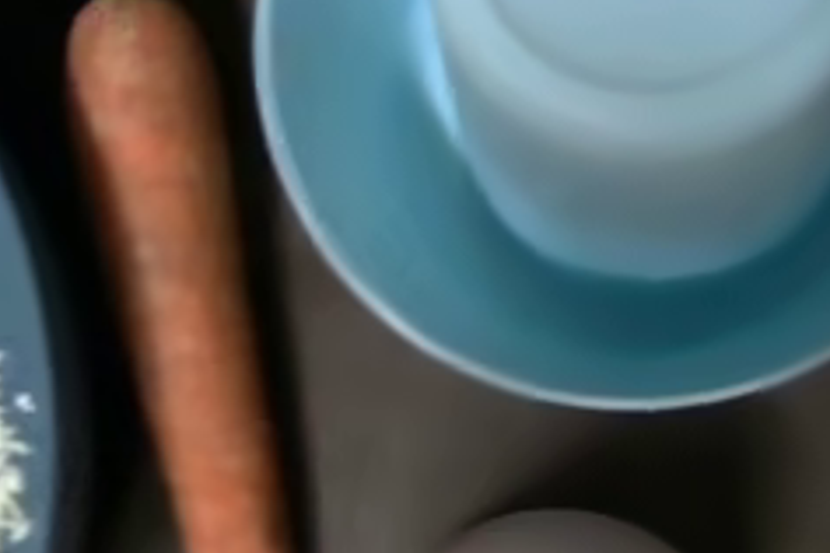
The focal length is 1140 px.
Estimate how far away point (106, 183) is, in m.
0.21
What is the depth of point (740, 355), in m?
0.18
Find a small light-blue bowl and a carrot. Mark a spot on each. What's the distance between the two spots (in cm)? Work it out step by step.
Small light-blue bowl: pixel (586, 341), depth ~ 19.5 cm
Carrot: pixel (141, 82), depth ~ 20.5 cm
Gap in the image plane ~ 9.3 cm
Depth gap = 20.5 - 19.5 = 1.0 cm
Distance = sqrt(gap in the image plane**2 + depth gap**2) = sqrt(9.3**2 + 1.0**2) = 9.4 cm
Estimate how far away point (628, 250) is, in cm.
18.0
